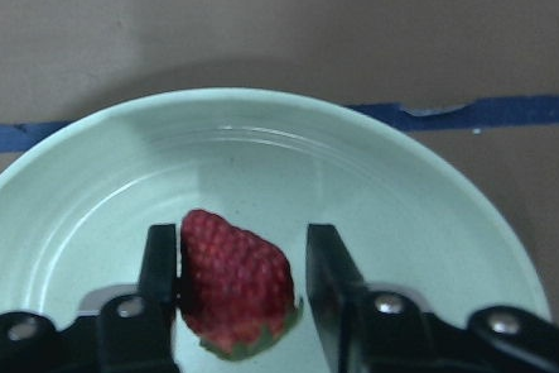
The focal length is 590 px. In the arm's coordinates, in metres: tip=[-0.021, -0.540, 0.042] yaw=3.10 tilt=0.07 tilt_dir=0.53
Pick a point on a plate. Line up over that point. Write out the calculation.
Plate: at (274, 161)
Going straight down, the gripper lands at: (244, 259)
Gap right in the picture ~ 0.009 m
Gap up in the picture ~ 0.017 m
Picture right, in the arm's axes = (cos(yaw), sin(yaw)) = (cos(3.10), sin(3.10)) = (-0.999, 0.042)
Picture up, in the arm's axes = (-sin(yaw), cos(yaw)) = (-0.042, -0.999)
Move = gap right * picture right + gap up * picture up = 0.009 * (-0.999, 0.042) + 0.017 * (-0.042, -0.999) = (-0.010, -0.017) m
Goal = tip + move = (-0.021, -0.540) + (-0.010, -0.017) = (-0.031, -0.557) m
Length of the move = sqrt((-0.010)**2 + (-0.017)**2) = 0.01972 m
Lined up before moving (within 0.02 m)? 0.01972 < 0.02, so yes
